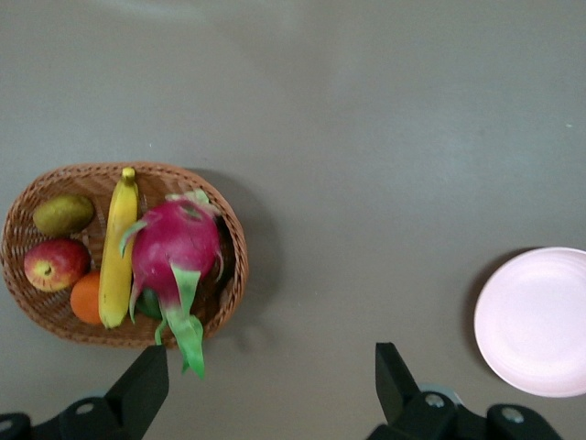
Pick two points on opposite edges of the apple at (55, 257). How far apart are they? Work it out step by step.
Actual span ~ 7.0 cm
Edge pixels: (49, 239), (65, 288)
Span in the image = sqrt((65 - 49)**2 + (288 - 239)**2) = 52 px
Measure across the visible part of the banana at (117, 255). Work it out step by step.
Actual span ~ 19.1 cm
Edge pixels: (111, 328), (125, 168)
Span in the image = sqrt((125 - 111)**2 + (328 - 168)**2) = 161 px
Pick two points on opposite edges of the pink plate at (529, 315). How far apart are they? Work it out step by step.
Actual span ~ 18.8 cm
Edge pixels: (530, 251), (530, 392)
Span in the image = 392 - 251 = 141 px
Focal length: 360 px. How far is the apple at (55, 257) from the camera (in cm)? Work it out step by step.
Distance from the camera = focal length * actual span / span in the image = 360 * 7.0 / 52 = 48.5 cm
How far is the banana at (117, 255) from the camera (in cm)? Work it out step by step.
Distance from the camera = focal length * actual span / span in the image = 360 * 19.1 / 161 = 42.7 cm
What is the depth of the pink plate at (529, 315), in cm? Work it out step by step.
Distance from the camera = focal length * actual span / span in the image = 360 * 18.8 / 141 = 48.0 cm
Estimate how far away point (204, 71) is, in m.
0.490
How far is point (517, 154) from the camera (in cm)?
45.6
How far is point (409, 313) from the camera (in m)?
0.491
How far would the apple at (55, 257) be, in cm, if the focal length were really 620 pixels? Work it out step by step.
Distance from the camera = focal length * actual span / span in the image = 620 * 7.0 / 52 = 83.5 cm
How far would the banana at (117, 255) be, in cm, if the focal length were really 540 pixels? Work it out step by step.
Distance from the camera = focal length * actual span / span in the image = 540 * 19.1 / 161 = 64.1 cm
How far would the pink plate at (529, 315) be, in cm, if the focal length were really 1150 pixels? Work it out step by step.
Distance from the camera = focal length * actual span / span in the image = 1150 * 18.8 / 141 = 153.3 cm
